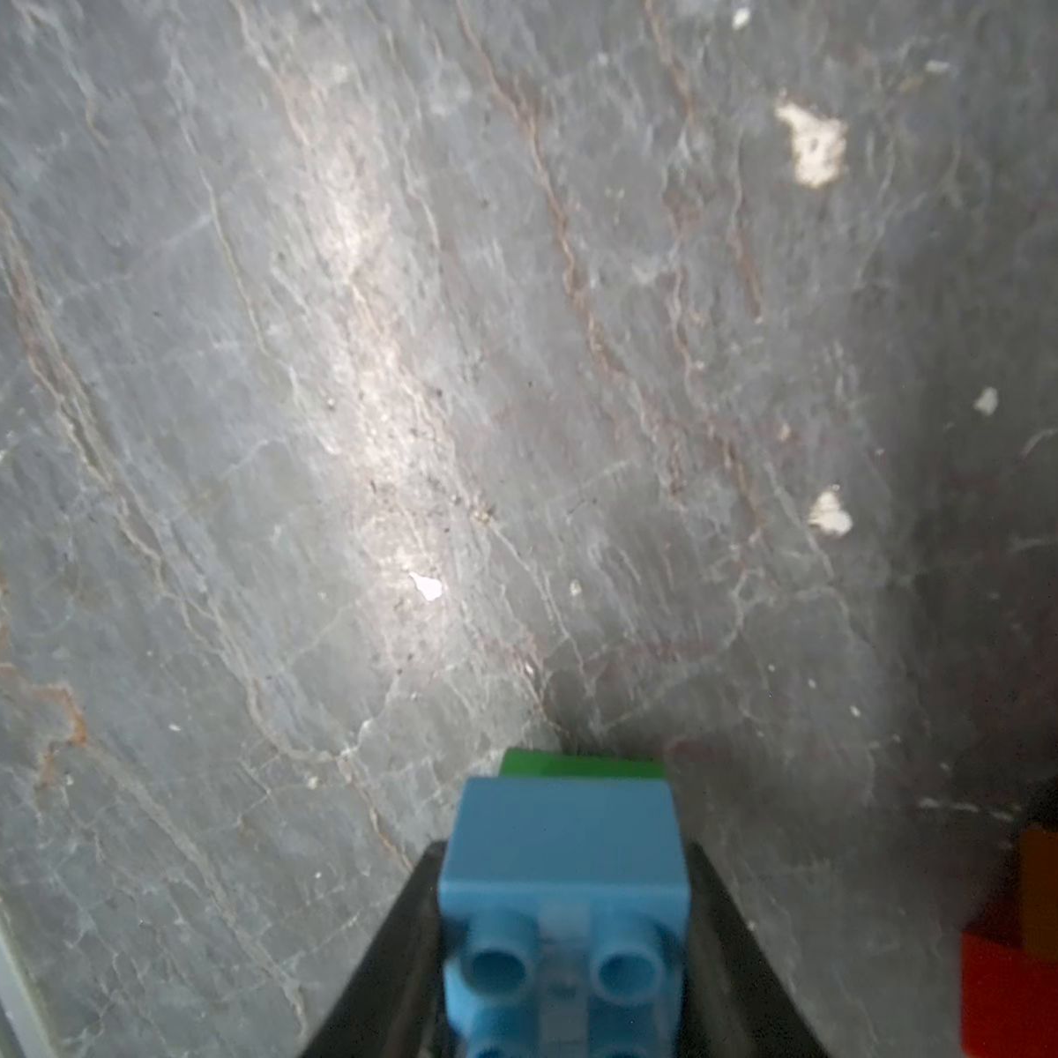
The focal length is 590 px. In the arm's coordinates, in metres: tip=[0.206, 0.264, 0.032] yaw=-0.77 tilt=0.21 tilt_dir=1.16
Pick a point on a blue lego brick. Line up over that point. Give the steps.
Blue lego brick: at (565, 894)
Spot straight below the gripper: (576, 869)
Offset right in the image ≈ -0.001 m
Offset up in the image ≈ 0.013 m, after correcting for the viewing angle (in raw pixels, the point is below the landing spot)
Image right, in the arm's axes = (cos(yaw), sin(yaw)) = (cos(-0.77), sin(-0.77)) = (0.718, -0.696)
Image up, in the arm's axes = (-sin(yaw), cos(yaw)) = (0.696, 0.718)
Move = offset right × image right + offset up × image up = -0.001 × (0.718, -0.696) + 0.013 × (0.696, 0.718) = (0.008, 0.010) m
Goal = tip + move = (0.206, 0.264) + (0.008, 0.010) = (0.214, 0.274) m
Distance to move = √(0.008² + 0.010²) = 0.013 m
Lined up before the move (within 0.02 m)? 0.013 < 0.02, so yes
